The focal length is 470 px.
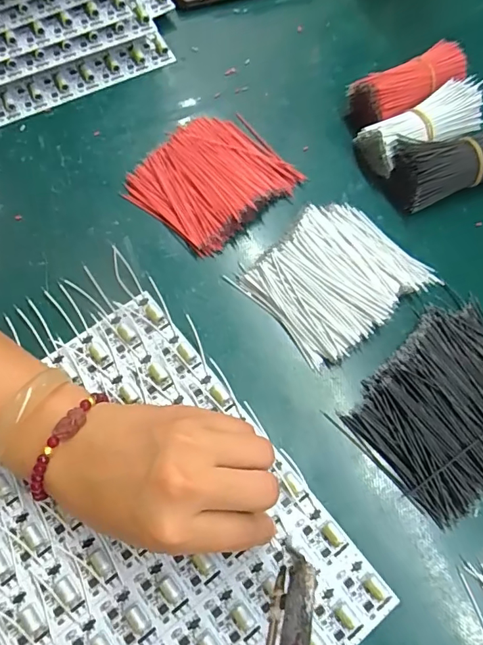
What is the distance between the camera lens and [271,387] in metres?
0.306

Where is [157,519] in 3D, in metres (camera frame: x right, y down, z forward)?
(-0.037, 0.086, 0.202)

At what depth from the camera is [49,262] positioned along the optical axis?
0.330 meters

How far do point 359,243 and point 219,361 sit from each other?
5.04 inches

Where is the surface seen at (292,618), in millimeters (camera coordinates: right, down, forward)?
(23, 130, 204)

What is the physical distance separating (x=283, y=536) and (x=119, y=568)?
0.313 feet

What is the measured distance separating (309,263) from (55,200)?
7.64 inches

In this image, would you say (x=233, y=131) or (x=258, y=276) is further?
(x=233, y=131)

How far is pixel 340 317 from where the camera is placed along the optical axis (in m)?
0.313

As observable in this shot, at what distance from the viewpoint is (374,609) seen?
26.0 centimetres

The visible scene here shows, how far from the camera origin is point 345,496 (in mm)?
285

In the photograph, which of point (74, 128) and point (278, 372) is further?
point (74, 128)

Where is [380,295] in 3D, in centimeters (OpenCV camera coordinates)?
(9.0, -1.7, 31.2)

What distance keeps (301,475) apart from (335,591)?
0.065 meters

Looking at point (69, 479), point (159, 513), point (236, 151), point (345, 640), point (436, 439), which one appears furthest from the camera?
point (236, 151)

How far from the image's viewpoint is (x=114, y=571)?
0.257m

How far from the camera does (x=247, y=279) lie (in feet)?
1.087

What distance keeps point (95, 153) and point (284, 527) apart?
0.304 meters

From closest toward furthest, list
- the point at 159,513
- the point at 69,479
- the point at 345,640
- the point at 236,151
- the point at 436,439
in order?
the point at 159,513 < the point at 69,479 < the point at 345,640 < the point at 436,439 < the point at 236,151

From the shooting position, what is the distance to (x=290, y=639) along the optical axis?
0.196m

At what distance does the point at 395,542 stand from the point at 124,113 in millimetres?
369

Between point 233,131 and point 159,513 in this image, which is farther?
point 233,131

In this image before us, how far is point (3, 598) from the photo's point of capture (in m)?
0.248
